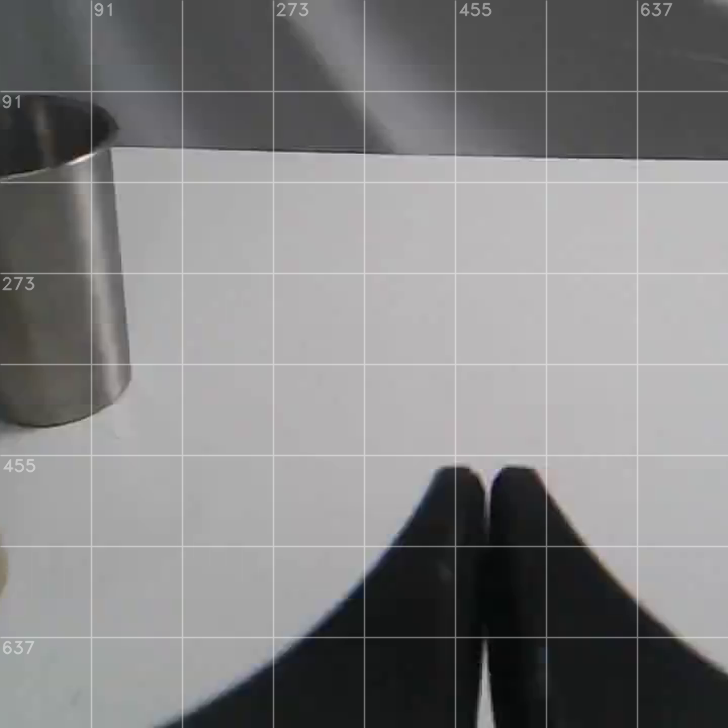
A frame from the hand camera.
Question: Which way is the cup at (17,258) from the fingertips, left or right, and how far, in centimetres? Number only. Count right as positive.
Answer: -18.4

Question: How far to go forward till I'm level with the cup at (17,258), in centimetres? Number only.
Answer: 23.7

